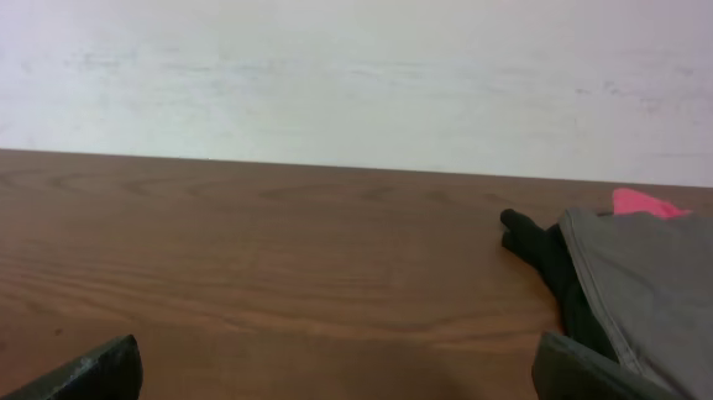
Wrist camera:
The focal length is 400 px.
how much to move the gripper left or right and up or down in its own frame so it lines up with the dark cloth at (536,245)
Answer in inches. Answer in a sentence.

The sideways and vertical offset from the gripper's axis to the dark cloth at (536,245) is 8.1 inches to the right and 4.7 inches down.

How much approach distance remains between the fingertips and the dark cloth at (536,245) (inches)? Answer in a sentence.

Along where the gripper points, the separation between its tips and the dark cloth at (536,245) is 11.4 inches.

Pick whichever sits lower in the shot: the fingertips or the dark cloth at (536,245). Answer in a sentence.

The fingertips are lower in the shot.

